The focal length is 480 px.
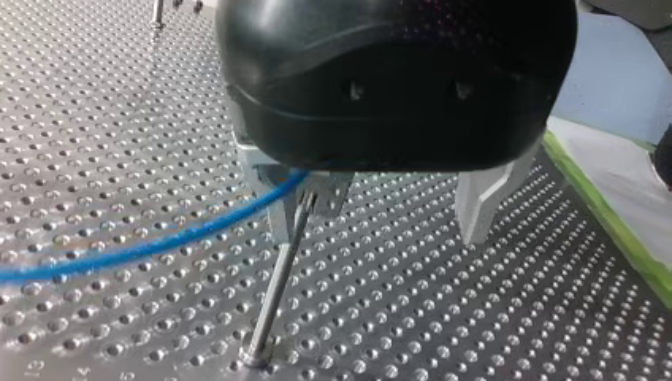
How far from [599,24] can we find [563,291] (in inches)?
40.02

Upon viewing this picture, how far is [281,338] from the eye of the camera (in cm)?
27.9

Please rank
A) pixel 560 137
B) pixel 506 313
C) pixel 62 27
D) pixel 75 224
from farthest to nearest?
pixel 560 137, pixel 62 27, pixel 506 313, pixel 75 224

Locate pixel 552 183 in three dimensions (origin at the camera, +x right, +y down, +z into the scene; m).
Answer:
(0.264, -0.022, 0.601)

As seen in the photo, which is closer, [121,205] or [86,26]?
[121,205]

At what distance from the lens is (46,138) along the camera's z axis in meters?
0.36

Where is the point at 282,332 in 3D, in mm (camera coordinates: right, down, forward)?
(-34, 77, 283)

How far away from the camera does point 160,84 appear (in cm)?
49.0

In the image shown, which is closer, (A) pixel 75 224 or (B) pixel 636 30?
(A) pixel 75 224

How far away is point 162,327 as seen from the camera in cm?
26.2

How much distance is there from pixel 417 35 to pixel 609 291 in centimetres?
44.1

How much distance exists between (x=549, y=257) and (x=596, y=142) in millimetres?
483

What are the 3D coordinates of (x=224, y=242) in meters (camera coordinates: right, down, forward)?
(-0.079, 0.028, 0.331)

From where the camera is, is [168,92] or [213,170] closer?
[213,170]

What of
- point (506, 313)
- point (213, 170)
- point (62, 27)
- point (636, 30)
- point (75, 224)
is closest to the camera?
point (75, 224)

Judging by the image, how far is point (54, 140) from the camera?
14.31 inches

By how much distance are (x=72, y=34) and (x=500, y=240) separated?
0.49m

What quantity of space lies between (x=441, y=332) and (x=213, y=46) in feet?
1.55

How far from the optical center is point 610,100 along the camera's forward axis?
1.02 metres

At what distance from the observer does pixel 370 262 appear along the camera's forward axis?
0.36 metres

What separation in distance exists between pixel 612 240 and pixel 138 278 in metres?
0.48

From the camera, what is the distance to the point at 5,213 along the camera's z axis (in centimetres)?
29.1

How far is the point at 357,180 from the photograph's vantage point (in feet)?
1.50
